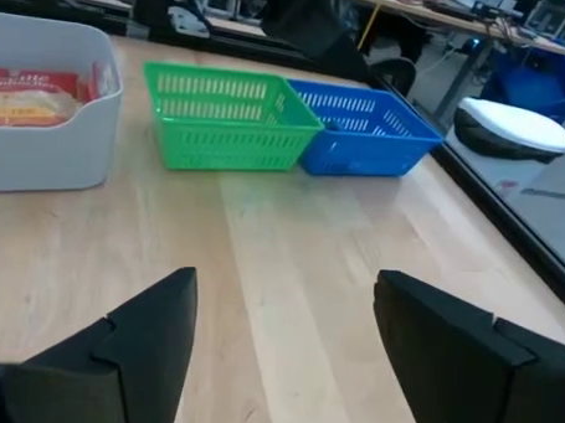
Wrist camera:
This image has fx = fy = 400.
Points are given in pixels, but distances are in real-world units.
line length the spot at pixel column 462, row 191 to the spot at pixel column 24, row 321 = 464 mm
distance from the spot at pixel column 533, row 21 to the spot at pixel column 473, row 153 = 4212 mm
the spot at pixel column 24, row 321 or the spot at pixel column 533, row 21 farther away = The spot at pixel column 533, row 21
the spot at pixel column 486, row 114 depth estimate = 1567 mm
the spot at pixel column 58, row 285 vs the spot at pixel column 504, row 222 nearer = The spot at pixel column 58, row 285
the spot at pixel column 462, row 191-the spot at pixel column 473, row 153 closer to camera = The spot at pixel column 462, row 191
